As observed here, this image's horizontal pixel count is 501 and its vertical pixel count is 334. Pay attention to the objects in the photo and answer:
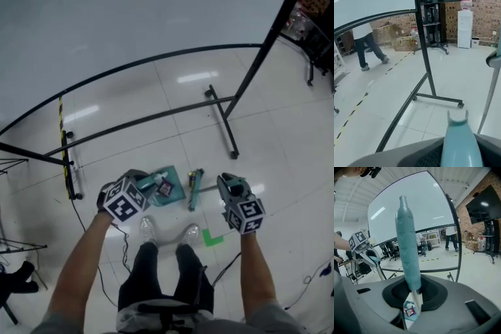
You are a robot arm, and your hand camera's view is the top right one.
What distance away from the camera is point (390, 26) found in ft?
9.133

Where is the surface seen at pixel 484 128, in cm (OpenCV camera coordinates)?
(52.9, 39.2, 58.7)

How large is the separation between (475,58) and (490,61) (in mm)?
1644

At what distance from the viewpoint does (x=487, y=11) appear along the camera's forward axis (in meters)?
1.427

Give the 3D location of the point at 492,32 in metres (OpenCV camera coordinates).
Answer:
(1.658, -1.322, 1.625)

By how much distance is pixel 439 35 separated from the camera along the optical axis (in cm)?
209.8

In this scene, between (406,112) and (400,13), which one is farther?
(406,112)

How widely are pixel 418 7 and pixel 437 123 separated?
0.869 metres

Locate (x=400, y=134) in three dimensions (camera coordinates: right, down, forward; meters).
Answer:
(-0.176, 0.448, 0.827)

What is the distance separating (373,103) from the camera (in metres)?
1.269

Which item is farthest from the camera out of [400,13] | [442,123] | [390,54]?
[390,54]

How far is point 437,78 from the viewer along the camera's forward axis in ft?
4.208

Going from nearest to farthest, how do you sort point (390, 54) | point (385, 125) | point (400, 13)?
point (400, 13)
point (385, 125)
point (390, 54)

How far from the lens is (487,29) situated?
5.440 feet

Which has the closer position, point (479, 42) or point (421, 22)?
point (421, 22)

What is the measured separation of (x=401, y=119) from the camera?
945 millimetres

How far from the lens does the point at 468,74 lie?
1.187 meters

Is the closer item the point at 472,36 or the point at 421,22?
the point at 421,22

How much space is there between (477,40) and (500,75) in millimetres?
1166

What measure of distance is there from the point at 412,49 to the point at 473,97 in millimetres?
1944

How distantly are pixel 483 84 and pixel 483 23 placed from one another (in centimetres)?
174.8

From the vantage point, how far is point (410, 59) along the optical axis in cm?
198.2

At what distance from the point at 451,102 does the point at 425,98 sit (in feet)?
0.965
